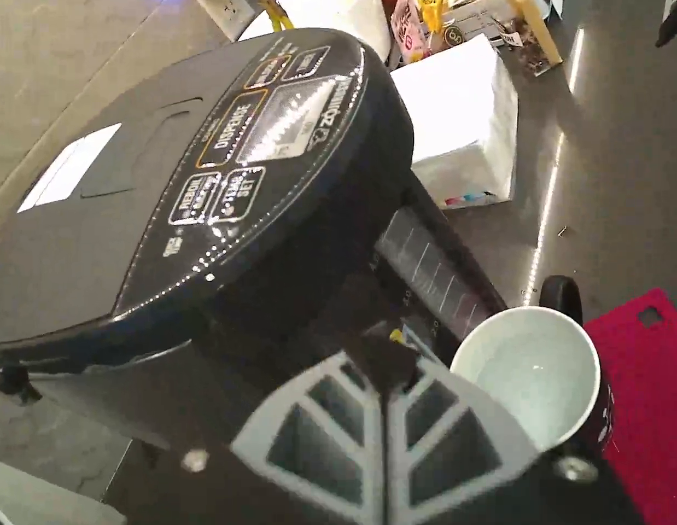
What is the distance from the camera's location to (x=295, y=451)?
0.290ft

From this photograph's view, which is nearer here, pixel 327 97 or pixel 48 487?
pixel 327 97

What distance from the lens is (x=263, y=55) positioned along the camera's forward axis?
0.820 ft

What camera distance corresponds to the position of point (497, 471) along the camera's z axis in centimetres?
7.6

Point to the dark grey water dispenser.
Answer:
[188,205]

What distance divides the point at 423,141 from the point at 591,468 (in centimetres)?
49.0

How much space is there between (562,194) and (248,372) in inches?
16.33

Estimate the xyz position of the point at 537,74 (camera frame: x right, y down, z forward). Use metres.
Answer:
(0.253, -0.238, 0.637)

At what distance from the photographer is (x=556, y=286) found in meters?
0.353

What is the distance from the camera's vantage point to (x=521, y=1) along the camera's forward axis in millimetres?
568

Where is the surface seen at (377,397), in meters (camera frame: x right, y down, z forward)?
(0.007, 0.024, 0.096)

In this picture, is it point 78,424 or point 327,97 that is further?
point 78,424

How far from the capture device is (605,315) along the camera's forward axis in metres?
0.419

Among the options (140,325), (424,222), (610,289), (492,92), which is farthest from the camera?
(492,92)

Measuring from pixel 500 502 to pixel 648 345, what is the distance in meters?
0.383

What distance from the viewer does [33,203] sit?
288 millimetres

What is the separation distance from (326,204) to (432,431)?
10.4cm

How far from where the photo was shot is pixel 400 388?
0.321 ft
